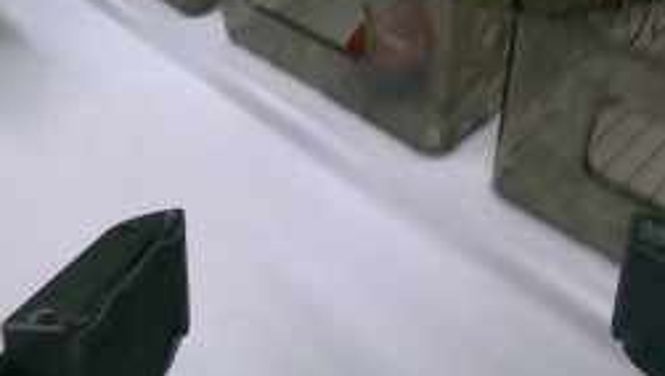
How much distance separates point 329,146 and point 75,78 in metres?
0.146

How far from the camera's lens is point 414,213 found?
8.39 inches

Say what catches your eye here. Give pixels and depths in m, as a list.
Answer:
- spoon (398,1): 0.197 m

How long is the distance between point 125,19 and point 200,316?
0.214 meters

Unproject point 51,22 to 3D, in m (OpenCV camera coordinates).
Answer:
(-0.165, -0.097, 0.341)

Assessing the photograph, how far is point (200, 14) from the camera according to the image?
1.072ft

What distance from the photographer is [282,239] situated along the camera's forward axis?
21.0 cm

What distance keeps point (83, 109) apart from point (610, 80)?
0.229m

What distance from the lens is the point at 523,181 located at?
202 millimetres

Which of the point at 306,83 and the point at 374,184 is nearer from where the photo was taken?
the point at 374,184

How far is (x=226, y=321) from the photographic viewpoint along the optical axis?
0.617 feet

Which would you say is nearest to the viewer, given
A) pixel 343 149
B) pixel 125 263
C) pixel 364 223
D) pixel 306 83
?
pixel 125 263

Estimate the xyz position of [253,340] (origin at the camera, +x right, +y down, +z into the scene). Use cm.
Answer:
(-2.5, 4.9, 18.2)

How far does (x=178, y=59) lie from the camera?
0.299 metres

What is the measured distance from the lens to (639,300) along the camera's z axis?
8.7 cm

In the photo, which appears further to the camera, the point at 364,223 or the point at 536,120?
the point at 364,223

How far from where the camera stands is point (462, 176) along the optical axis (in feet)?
0.737

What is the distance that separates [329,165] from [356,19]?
0.110 m
